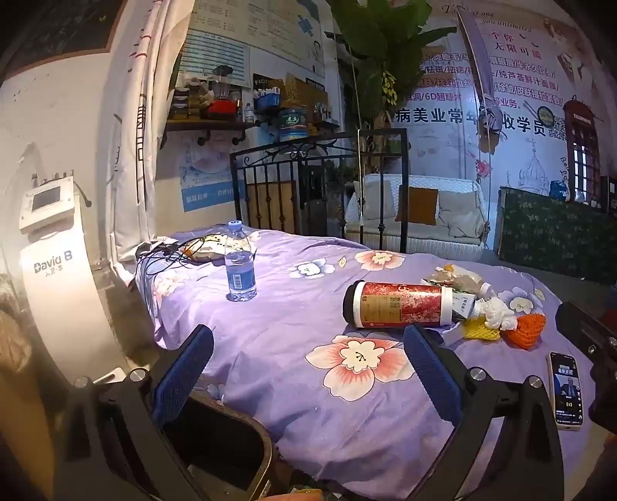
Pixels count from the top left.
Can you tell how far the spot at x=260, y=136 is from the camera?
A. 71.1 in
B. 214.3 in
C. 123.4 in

A

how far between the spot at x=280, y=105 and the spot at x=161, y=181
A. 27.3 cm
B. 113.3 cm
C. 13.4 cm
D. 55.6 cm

B

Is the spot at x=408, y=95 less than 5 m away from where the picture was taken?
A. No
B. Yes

B

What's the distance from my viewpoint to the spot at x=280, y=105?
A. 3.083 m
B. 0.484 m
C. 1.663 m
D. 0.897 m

C

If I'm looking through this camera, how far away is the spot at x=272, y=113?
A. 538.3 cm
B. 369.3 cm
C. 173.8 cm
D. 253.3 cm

C

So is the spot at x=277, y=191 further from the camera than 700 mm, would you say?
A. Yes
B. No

A

